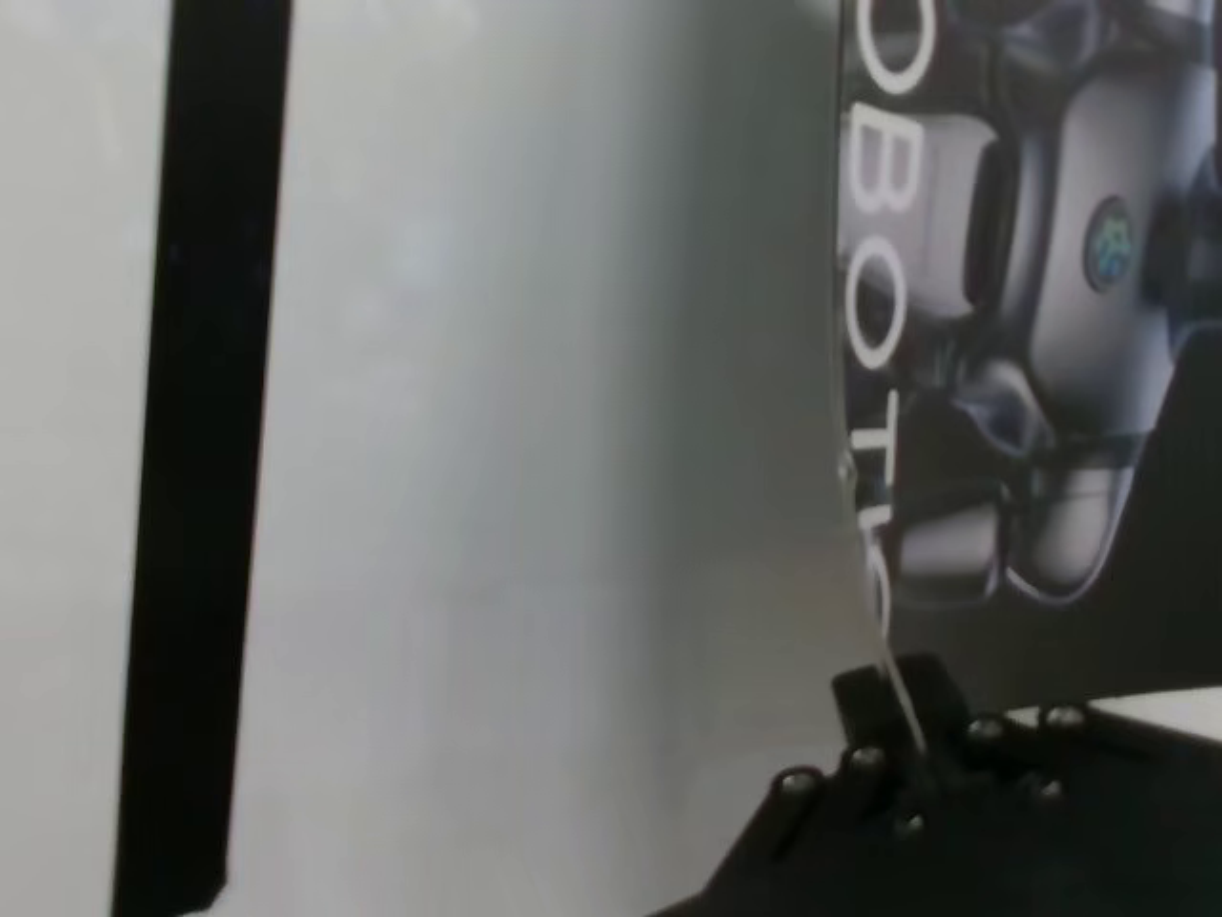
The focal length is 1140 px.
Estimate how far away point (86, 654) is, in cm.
15.9
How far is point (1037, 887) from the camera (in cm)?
12.4
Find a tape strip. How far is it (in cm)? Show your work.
Pixel: (201, 457)
Opposite edges: (144, 454), (259, 462)
Size in pixels = √((259 - 144)² + (462 - 454)²) = 115 px
Real size ≈ 1.6 cm
Distance = focal length × real size / size in pixels = 1140 × 1.6 / 115 = 15.9 cm
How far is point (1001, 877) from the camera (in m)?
0.127
